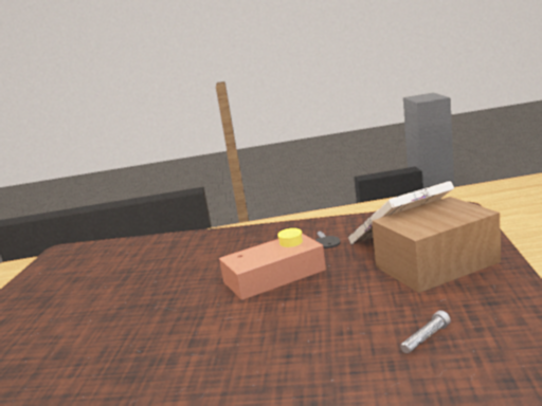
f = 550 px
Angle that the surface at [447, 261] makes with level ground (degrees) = 90
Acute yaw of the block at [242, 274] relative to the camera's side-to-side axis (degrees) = 26
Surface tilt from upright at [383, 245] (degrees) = 0
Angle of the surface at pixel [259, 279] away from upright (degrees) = 0
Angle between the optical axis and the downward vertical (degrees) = 72
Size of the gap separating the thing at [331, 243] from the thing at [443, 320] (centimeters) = 17.8
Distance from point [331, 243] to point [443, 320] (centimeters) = 19.3
